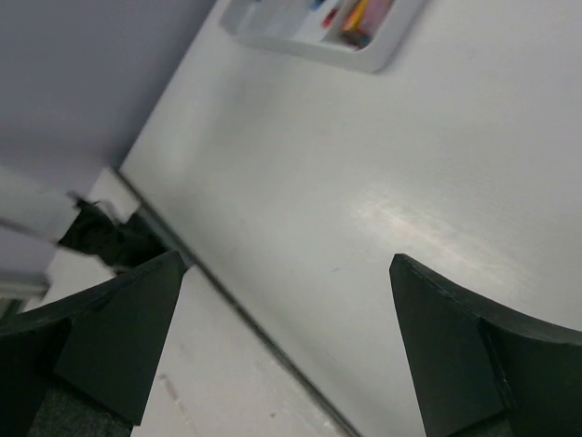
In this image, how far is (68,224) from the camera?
1.530 ft

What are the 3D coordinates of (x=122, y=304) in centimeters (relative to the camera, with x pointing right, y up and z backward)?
(-4.7, -2.4, -10.2)

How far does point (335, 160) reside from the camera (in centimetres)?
44.1

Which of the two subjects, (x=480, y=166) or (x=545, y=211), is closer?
(x=545, y=211)

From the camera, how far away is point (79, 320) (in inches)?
3.26

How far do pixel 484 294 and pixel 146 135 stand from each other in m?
0.666

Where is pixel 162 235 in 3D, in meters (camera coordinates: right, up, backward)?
(-0.208, -0.027, -0.595)

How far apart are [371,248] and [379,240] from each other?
1.2cm

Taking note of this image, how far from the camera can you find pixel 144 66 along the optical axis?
2.408 feet

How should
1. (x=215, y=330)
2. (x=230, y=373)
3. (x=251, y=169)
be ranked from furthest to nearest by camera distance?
(x=251, y=169), (x=215, y=330), (x=230, y=373)

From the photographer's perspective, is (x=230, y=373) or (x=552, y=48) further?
(x=230, y=373)

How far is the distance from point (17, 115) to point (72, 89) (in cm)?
9.9

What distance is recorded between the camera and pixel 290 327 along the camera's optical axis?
1.355 ft

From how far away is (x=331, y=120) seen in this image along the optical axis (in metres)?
0.462

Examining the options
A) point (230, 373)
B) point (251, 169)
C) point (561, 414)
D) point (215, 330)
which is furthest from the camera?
point (251, 169)

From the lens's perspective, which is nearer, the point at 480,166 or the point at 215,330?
the point at 480,166

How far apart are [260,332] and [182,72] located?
54.2cm

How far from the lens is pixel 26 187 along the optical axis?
0.430 meters

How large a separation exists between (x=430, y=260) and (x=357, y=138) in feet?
0.558

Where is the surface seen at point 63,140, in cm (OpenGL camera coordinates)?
(-43.6, 15.0, -70.3)

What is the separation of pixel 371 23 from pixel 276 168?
211 mm

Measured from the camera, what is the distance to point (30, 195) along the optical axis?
1.417 ft

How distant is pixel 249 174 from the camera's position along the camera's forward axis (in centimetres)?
52.3
